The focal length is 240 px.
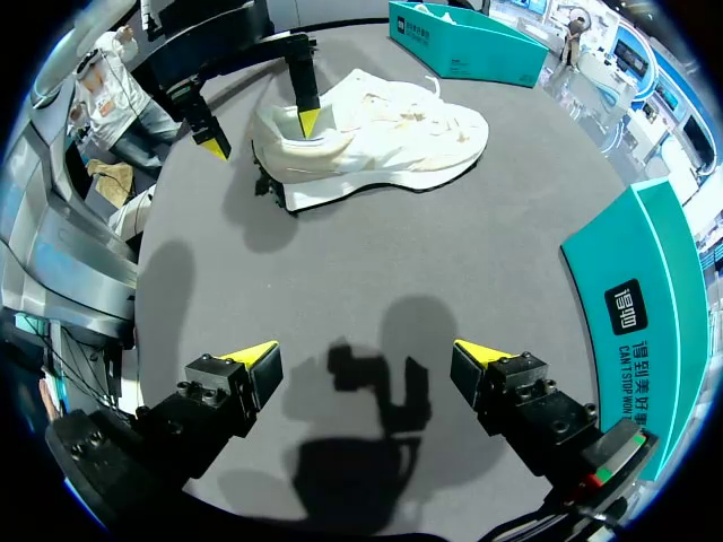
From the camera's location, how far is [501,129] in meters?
0.320

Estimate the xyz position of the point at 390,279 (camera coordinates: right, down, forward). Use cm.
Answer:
(2.3, 1.9, 23.6)

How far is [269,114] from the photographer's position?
0.189m

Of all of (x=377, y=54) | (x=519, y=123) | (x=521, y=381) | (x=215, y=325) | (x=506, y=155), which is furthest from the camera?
(x=377, y=54)

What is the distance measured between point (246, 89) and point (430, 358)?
0.645 m

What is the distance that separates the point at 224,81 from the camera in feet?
1.518

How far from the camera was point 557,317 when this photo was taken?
20.8 centimetres

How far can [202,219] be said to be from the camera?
0.277 meters

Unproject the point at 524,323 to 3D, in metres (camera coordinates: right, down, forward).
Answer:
(0.170, 0.068, 0.210)

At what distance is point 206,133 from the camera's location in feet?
0.553

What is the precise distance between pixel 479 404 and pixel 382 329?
0.485 feet

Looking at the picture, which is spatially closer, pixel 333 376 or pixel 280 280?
pixel 333 376

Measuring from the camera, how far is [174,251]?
26.1 centimetres

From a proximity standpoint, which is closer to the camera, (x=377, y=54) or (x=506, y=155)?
(x=506, y=155)

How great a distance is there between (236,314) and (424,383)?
20.4 cm

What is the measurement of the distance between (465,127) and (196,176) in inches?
16.17

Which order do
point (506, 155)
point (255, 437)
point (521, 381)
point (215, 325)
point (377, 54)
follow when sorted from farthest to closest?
point (377, 54), point (506, 155), point (215, 325), point (255, 437), point (521, 381)

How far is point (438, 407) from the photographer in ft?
0.616

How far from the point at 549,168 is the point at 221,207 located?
1.656ft

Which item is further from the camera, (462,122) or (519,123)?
(519,123)

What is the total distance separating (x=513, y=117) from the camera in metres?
0.335

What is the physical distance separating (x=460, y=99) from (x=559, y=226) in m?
0.289

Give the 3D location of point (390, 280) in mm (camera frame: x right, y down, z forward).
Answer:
(23, 20, 236)
